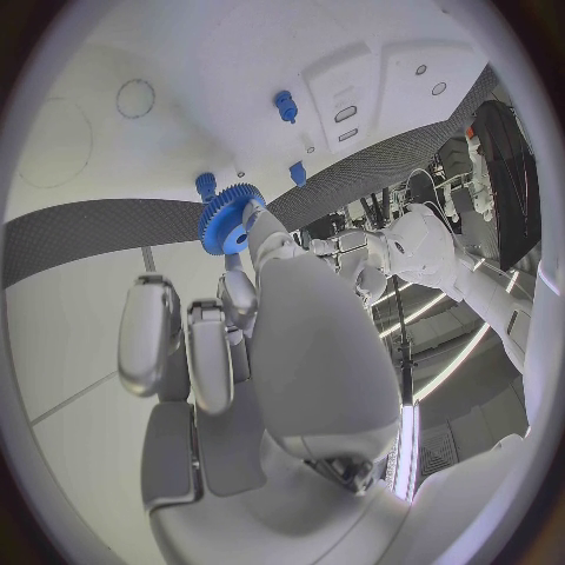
Depth-wise, which is further back, the point at (266, 157) or the point at (163, 157)? -> The point at (266, 157).
Measured from the camera, is the point at (208, 158) farther than the point at (274, 171)? True or false? -> False.
Depth estimate for the point at (173, 227), please. -> Approx. 214mm.
which one is more distant the point at (137, 237) or the point at (297, 141) -> The point at (137, 237).
